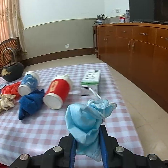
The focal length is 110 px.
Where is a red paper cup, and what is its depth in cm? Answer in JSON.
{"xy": [57, 91], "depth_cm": 27.0}
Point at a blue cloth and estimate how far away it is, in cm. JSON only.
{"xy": [29, 105], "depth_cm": 25.3}
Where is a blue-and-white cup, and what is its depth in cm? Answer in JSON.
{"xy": [29, 83], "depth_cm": 34.0}
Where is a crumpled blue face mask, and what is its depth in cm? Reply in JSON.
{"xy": [86, 119], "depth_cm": 9.9}
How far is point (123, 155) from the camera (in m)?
0.07
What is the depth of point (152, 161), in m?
0.06
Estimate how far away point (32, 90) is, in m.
0.35
